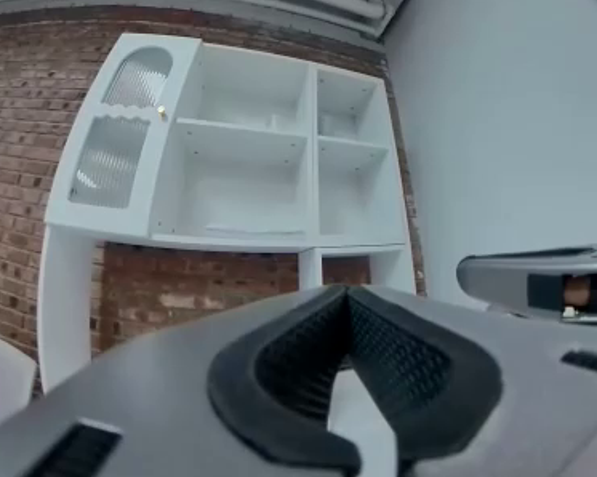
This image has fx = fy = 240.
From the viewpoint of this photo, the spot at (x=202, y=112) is eighty-four centimetres away.
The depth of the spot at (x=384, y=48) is one hundred twenty-three centimetres.
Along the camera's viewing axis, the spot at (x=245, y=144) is seventy-three centimetres out.
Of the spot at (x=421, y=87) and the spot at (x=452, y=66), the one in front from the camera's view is the spot at (x=452, y=66).
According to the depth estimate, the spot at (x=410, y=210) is one hundred ten centimetres from the camera.
